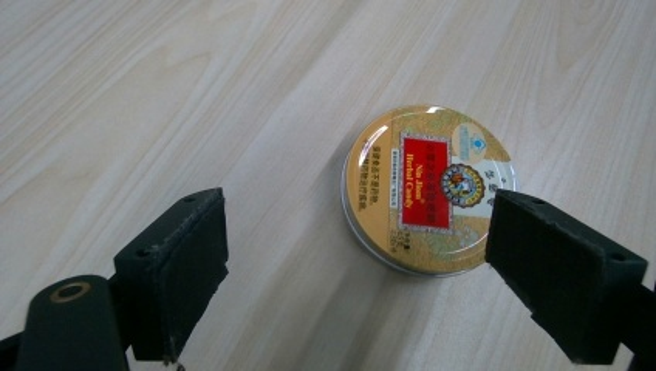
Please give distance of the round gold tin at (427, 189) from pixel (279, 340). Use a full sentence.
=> A straight line from the round gold tin at (427, 189) to pixel (279, 340) would be 0.083m long.
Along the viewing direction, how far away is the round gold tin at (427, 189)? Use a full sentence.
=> From the viewpoint of this photo, the round gold tin at (427, 189) is 0.131m away.
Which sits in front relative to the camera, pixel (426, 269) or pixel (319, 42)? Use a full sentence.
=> For pixel (426, 269) versus pixel (319, 42), closer to the camera is pixel (426, 269).
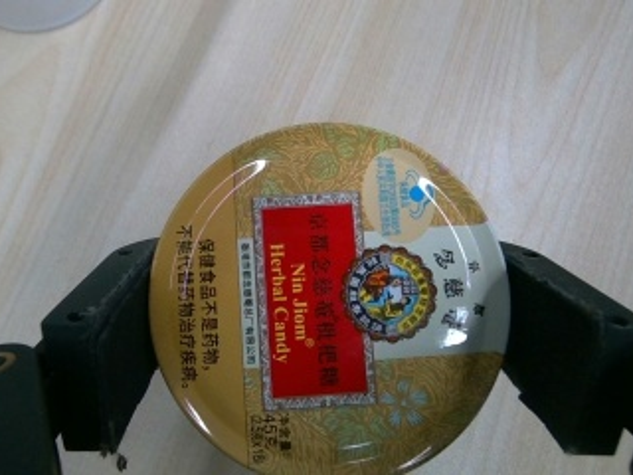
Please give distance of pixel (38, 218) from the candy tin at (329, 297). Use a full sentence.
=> A straight line from pixel (38, 218) to the candy tin at (329, 297) would be 0.112m long.
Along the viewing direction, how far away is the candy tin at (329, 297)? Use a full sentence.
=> From the viewpoint of this photo, the candy tin at (329, 297) is 0.075m away.
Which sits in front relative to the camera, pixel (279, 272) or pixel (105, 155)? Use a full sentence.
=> For pixel (279, 272) versus pixel (105, 155), closer to the camera is pixel (279, 272).
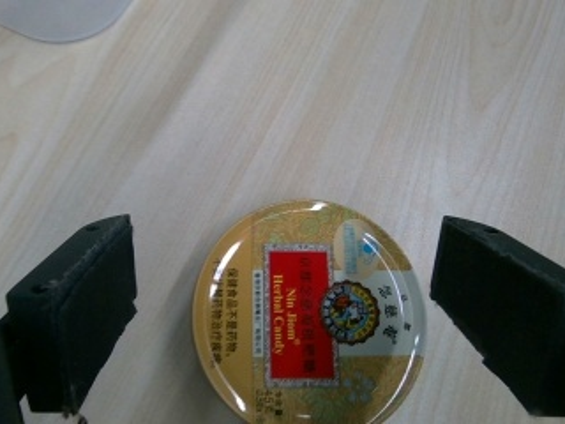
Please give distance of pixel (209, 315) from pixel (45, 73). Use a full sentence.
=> A straight line from pixel (209, 315) to pixel (45, 73) would be 0.124m long.
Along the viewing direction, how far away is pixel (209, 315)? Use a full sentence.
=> From the viewpoint of this photo, pixel (209, 315) is 0.110m away.
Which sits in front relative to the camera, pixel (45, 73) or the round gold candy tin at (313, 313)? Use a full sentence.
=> For pixel (45, 73) versus the round gold candy tin at (313, 313), closer to the camera is the round gold candy tin at (313, 313).
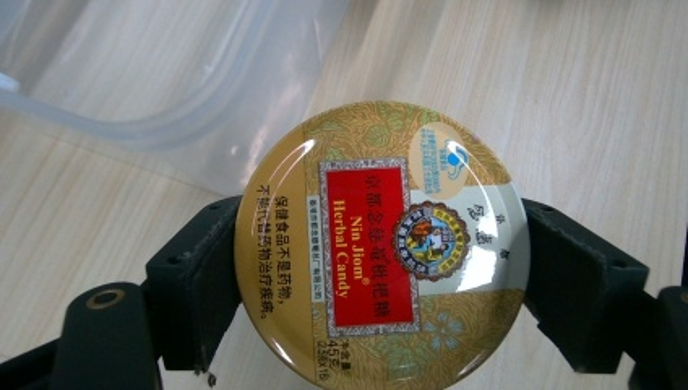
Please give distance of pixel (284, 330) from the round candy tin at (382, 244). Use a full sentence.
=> A straight line from pixel (284, 330) to the round candy tin at (382, 244) would be 0.028m long.
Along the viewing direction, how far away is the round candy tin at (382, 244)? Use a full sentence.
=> From the viewpoint of this photo, the round candy tin at (382, 244) is 0.078m away.
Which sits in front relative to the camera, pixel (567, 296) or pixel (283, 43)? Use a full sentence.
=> For pixel (567, 296) versus pixel (283, 43), closer to the camera is pixel (567, 296).
